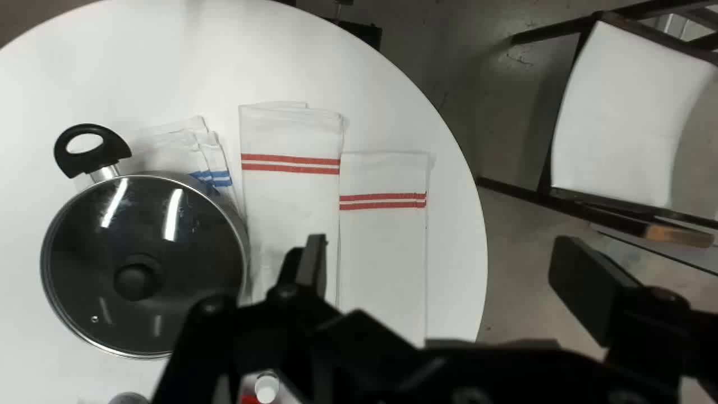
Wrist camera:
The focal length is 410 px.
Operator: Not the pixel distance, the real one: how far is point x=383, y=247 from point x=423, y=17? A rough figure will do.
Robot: roughly 1082 millimeters
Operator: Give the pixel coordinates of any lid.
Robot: x=185, y=253
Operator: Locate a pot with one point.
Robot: x=115, y=142
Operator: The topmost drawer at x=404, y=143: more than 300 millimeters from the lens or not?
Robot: No topmost drawer in view, so I can't say.
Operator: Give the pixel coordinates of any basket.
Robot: I can't tell, because I don't see any basket.
